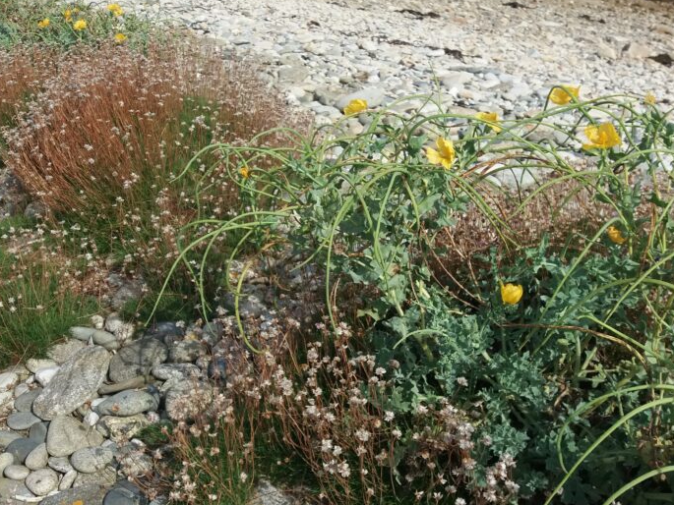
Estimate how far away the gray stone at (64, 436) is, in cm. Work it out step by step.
Edge pixels: (46, 438), (88, 438)
Physical size ≈ 17.1 cm
Size in the image = 88 − 46 = 42 px
Focal length ≈ 740 px
Depth = focal length × physical size ÷ size in the image = 740 × 17.1 ÷ 42 = 301.3 cm
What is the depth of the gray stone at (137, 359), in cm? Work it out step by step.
Edge pixels: (108, 370), (166, 349)
Physical size ≈ 28.1 cm
Size in the image = √((166 − 108)² + (370 − 349)²) = 62 px
Depth = focal length × physical size ÷ size in the image = 740 × 28.1 ÷ 62 = 335.4 cm
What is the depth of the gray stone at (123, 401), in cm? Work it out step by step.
Edge pixels: (96, 409), (157, 397)
Physical size ≈ 26.1 cm
Size in the image = √((157 − 96)² + (409 − 397)²) = 62 px
Depth = focal length × physical size ÷ size in the image = 740 × 26.1 ÷ 62 = 311.5 cm
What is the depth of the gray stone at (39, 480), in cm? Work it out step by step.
Edge pixels: (24, 482), (59, 482)
Physical size ≈ 13.0 cm
Size in the image = 59 − 24 = 35 px
Depth = focal length × physical size ÷ size in the image = 740 × 13.0 ÷ 35 = 274.9 cm
